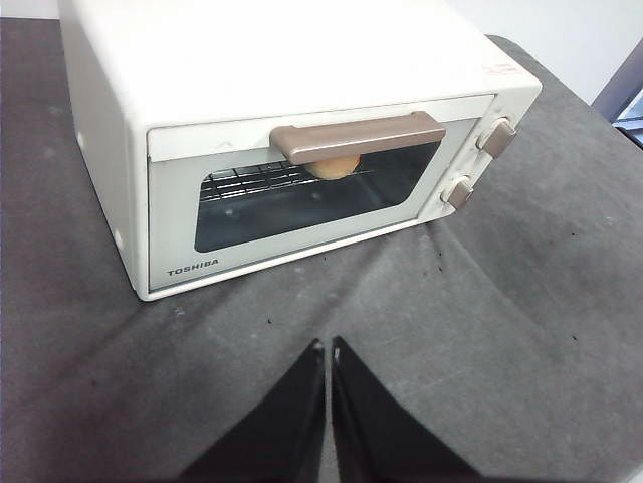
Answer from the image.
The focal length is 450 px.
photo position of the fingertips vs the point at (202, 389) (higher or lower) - Higher
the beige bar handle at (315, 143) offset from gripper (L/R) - Left 0.8 cm
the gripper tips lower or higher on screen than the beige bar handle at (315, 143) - Lower
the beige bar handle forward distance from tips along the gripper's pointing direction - 17.2 cm
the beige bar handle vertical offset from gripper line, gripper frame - Up 3.0 cm
